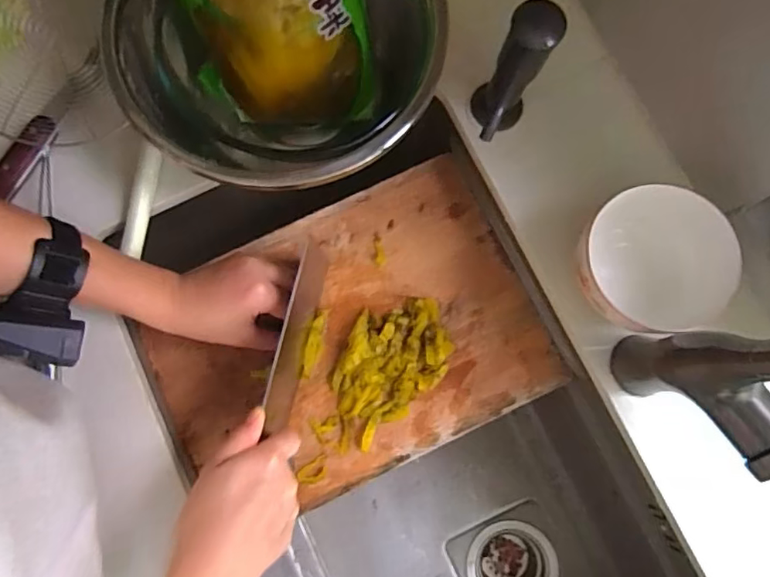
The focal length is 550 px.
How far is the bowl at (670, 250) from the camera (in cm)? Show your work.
Edges: (578, 259), (742, 259)
Physical size ~ 13.0 cm
Size in the image = 742 - 578 = 164 px
Distance from the camera = focal length * physical size / size in the image = 550 * 13.0 / 164 = 43.6 cm
